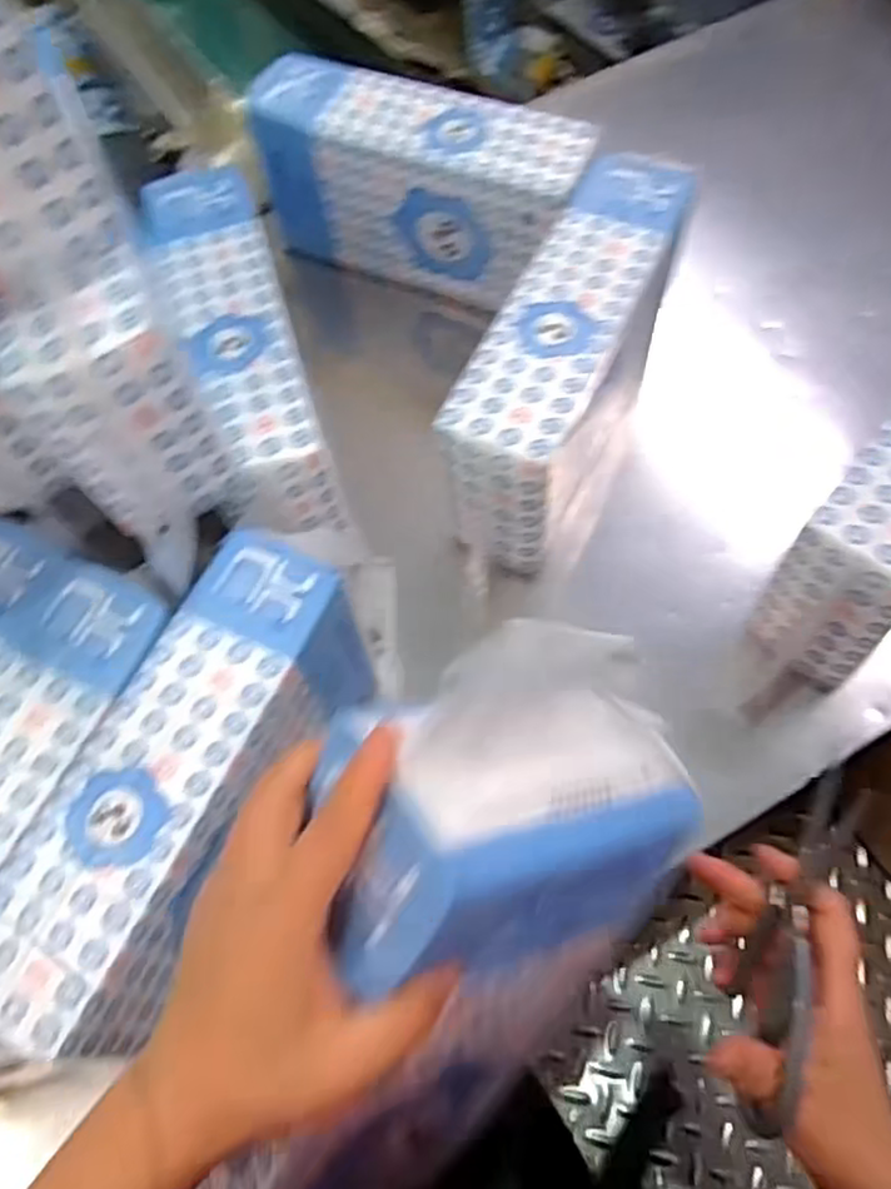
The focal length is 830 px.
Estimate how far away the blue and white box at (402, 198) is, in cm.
79.7
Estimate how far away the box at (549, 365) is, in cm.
69.8
